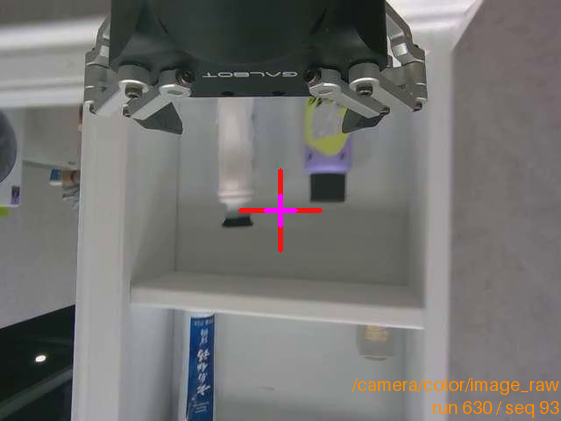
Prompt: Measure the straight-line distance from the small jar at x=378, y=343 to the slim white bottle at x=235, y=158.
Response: About 215mm

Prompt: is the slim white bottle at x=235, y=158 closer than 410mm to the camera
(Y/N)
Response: Y

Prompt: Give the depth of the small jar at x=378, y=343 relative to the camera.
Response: About 313mm

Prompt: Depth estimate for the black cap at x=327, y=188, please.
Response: About 310mm

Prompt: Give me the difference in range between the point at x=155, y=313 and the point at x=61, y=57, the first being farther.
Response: About 49mm

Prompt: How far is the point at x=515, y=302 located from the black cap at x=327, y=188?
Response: About 218mm

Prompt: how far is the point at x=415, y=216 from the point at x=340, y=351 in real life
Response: About 157mm

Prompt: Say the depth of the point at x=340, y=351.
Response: About 351mm

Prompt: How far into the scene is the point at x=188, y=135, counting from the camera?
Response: About 409mm

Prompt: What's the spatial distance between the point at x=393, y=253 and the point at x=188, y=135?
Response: About 266mm

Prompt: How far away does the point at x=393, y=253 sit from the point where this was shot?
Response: About 354mm

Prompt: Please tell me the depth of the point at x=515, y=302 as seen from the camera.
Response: About 331mm

